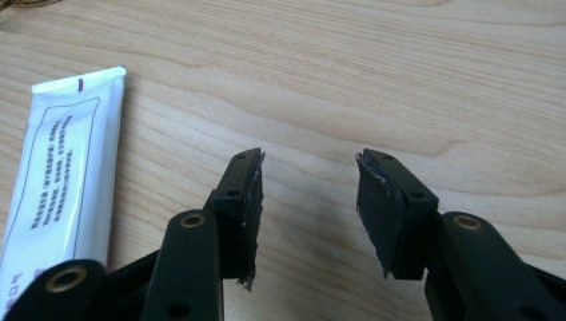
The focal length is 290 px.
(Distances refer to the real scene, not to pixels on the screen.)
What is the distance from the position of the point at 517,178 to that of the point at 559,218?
20 millimetres

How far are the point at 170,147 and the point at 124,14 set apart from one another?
0.335 feet

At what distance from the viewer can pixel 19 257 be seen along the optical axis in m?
0.095

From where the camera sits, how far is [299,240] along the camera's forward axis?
11.5cm

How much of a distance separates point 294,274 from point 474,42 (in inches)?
6.07

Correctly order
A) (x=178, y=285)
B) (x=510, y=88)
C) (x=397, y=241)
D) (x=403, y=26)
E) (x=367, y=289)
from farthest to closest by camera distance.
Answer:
1. (x=403, y=26)
2. (x=510, y=88)
3. (x=367, y=289)
4. (x=397, y=241)
5. (x=178, y=285)

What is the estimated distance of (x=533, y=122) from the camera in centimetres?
13.5

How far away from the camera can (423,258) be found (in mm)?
72

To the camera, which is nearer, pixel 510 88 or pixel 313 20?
pixel 510 88

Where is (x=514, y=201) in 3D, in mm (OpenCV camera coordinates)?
(96, 17, 119)

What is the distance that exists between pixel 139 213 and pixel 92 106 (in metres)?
0.054

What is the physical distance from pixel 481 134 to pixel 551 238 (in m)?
0.049

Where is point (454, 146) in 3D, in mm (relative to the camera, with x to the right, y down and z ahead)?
(78, -6, 131)

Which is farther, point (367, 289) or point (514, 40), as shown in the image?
point (514, 40)

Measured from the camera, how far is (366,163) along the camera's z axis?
0.309 feet

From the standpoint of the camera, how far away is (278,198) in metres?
0.123

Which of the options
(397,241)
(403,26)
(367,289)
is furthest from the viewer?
(403,26)

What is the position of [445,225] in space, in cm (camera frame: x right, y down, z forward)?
(3.7, 1.5, 6.5)

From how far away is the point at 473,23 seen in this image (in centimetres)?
16.2

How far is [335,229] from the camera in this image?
11.7 cm

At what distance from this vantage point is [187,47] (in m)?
0.162

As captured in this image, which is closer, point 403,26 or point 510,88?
point 510,88

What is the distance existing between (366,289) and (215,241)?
0.232 ft
